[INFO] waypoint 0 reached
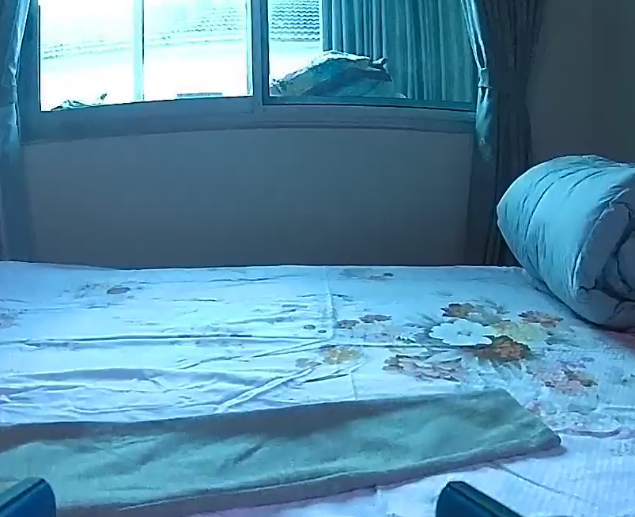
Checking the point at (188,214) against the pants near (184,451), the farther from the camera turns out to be the point at (188,214).
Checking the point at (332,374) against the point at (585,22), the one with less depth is the point at (332,374).
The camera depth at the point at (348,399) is 751 mm.
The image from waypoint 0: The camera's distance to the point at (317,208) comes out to 1992 mm.
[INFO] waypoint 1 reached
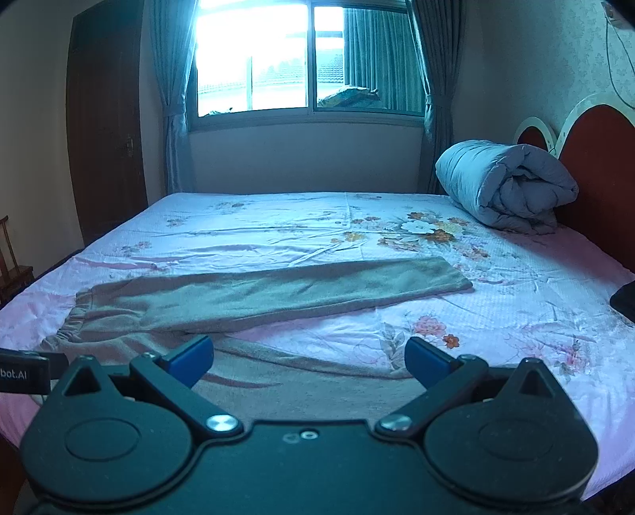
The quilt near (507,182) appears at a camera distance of 846 mm.
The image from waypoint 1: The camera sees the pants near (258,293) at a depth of 589 mm.
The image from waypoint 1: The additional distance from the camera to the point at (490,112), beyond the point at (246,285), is 868 mm.
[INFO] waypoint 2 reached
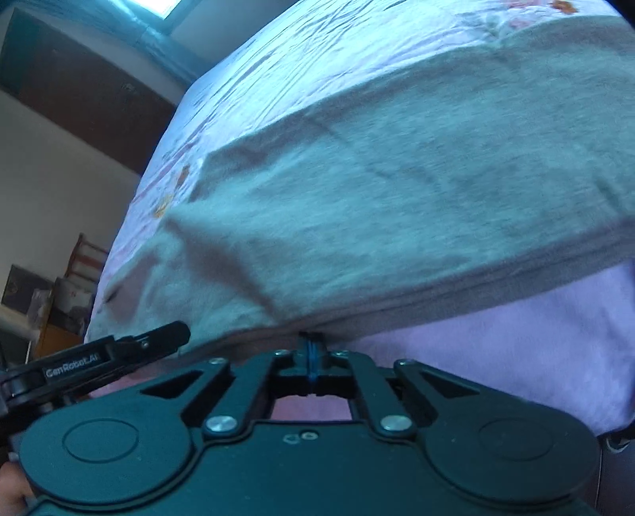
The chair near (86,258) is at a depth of 1758 mm.
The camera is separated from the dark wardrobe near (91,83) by 1408 mm.
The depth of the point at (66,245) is 1660 mm.
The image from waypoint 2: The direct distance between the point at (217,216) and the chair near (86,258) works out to 2215 mm.
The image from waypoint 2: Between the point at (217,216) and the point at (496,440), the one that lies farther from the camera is the point at (217,216).
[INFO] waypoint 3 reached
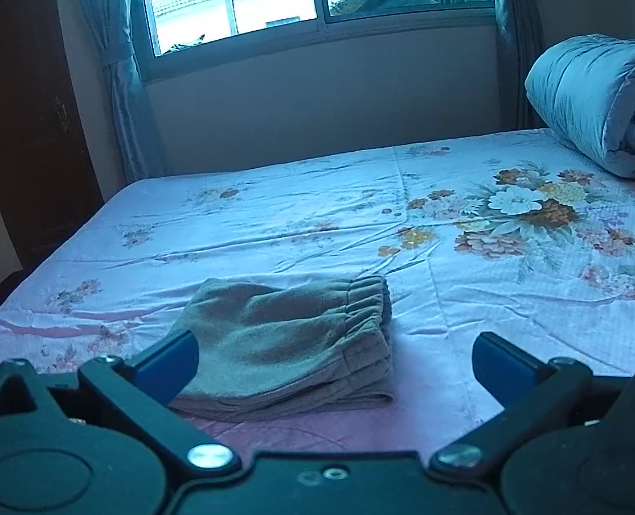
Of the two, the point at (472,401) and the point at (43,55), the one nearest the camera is the point at (472,401).
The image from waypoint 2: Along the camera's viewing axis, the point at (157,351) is 157 mm out.
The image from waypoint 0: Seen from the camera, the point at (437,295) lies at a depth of 1302 mm.
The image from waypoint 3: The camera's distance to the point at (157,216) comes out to 1148 mm.
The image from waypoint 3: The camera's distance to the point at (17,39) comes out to 1614 mm.
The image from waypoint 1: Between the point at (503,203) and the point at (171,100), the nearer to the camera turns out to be the point at (503,203).
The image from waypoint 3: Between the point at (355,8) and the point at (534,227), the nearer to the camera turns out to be the point at (534,227).
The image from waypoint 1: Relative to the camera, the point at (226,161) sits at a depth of 1844 mm.
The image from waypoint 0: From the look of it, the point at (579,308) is 1093 mm from the camera.
